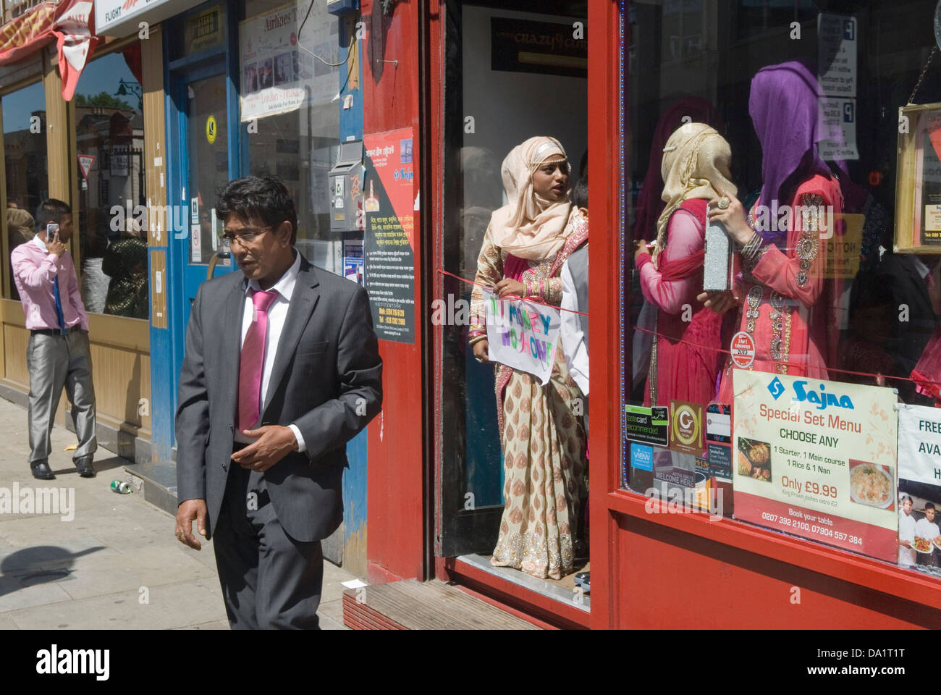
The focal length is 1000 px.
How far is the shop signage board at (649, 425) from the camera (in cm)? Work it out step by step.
Edge pixels: (625, 425), (669, 425)
Physical size: about 15.9 cm
Size in the image = 669 - 625 = 44 px
Distance from the camera = focal length * physical size / size in the image = 1000 * 15.9 / 44 = 361.4 cm
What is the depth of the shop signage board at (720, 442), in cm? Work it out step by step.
Edge pixels: (717, 404), (719, 478)
Physical size: about 24.9 cm
Size in the image = sqrt((719 - 717)^2 + (478 - 404)^2) = 74 px
Distance from the camera = focal length * physical size / size in the image = 1000 * 24.9 / 74 = 336.5 cm
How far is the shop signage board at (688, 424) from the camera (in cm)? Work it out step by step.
Edge pixels: (686, 402), (686, 452)
Physical size: about 17.7 cm
Size in the image = 452 - 402 = 50 px
Distance from the camera = focal length * physical size / size in the image = 1000 * 17.7 / 50 = 354.0 cm
